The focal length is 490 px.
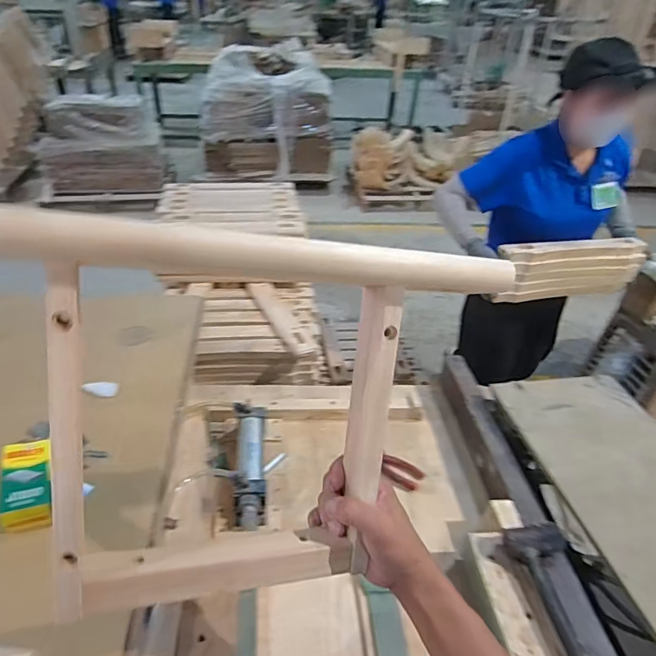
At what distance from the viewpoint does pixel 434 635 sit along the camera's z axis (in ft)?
1.420

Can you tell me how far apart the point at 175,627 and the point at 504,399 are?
74.4 centimetres

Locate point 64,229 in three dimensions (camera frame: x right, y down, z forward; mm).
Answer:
(-176, -65, 321)

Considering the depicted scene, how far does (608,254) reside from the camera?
1487mm

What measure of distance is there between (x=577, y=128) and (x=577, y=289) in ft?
1.482

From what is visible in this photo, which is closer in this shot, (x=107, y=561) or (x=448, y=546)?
(x=107, y=561)

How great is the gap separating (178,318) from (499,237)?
1.075 metres

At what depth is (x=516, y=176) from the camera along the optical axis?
146.1cm

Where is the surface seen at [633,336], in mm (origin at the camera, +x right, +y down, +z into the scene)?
(1214, 47, 2028)

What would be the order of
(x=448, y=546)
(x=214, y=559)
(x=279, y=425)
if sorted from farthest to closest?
(x=279, y=425), (x=448, y=546), (x=214, y=559)

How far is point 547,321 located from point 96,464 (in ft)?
4.950

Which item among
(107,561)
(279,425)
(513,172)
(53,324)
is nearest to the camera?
(53,324)

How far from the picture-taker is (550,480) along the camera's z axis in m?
0.850

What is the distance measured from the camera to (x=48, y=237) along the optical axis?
314 millimetres

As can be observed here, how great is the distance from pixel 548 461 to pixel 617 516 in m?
0.129

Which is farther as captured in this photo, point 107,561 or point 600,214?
point 600,214

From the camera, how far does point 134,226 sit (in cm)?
35.4

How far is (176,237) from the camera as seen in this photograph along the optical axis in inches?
14.63

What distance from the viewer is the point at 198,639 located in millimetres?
626

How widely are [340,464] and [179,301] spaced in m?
0.733

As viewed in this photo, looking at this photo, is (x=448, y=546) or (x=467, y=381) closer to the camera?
(x=448, y=546)

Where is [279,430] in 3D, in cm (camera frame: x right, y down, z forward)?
(-10.9, 23.0, 105.4)

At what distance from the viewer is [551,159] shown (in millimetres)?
1431
